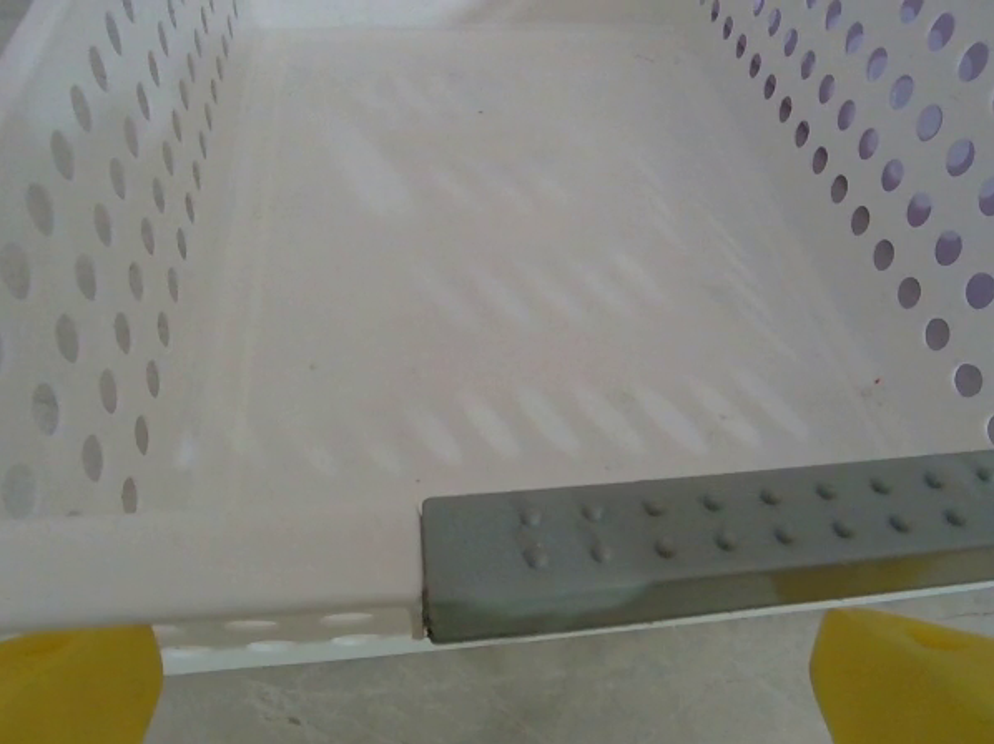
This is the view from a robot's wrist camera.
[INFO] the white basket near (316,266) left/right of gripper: Left.
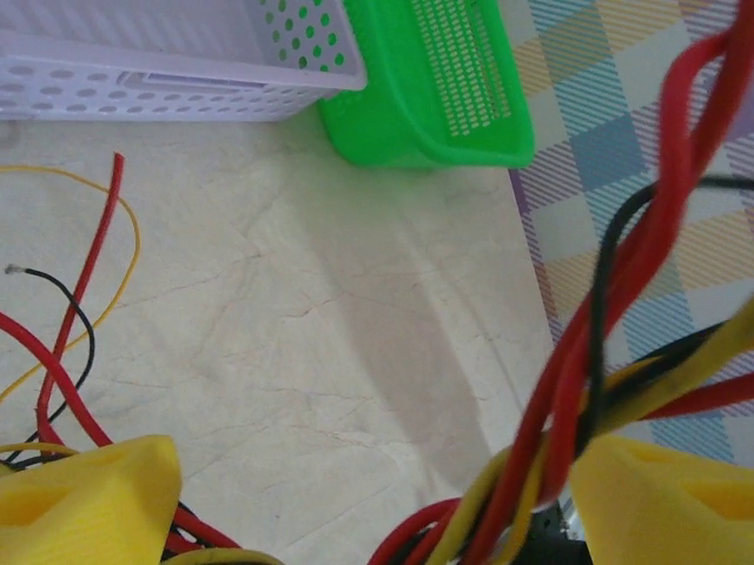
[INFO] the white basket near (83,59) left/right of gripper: Left.
